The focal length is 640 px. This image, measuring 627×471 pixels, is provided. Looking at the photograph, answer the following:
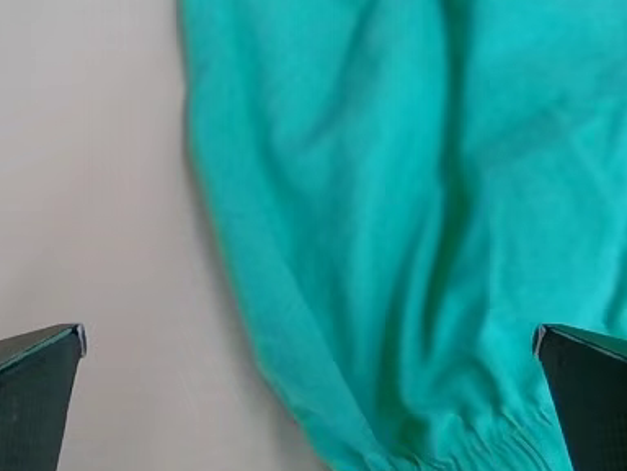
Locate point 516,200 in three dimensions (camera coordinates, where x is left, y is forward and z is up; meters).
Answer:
(-0.050, 0.162, 0.008)

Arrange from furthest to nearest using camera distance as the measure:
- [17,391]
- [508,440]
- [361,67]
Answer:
[361,67] → [508,440] → [17,391]

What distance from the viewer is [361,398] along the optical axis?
0.147 metres

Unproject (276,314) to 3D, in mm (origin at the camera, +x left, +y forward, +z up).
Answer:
(9, 159, -20)

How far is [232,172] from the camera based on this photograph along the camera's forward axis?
183mm

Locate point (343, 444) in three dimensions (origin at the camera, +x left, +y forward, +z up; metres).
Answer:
(-0.007, 0.143, -0.047)

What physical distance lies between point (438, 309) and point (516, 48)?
8.9cm

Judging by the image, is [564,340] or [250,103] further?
[250,103]

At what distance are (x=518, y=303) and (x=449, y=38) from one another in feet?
0.299

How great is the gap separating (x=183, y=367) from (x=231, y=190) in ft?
0.168

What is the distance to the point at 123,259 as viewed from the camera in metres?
0.176

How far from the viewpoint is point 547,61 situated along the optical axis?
7.51 inches

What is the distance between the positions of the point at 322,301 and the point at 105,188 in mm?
78

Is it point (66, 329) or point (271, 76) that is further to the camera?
point (271, 76)

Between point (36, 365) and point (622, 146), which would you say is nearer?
point (36, 365)

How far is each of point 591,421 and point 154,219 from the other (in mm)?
130

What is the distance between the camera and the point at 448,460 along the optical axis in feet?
0.448

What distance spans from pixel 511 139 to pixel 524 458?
0.083m

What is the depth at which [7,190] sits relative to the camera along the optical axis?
0.622 ft

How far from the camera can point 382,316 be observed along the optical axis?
0.503ft

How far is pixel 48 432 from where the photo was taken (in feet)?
0.281

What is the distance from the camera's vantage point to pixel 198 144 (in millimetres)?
188

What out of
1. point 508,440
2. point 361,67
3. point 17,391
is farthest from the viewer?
point 361,67
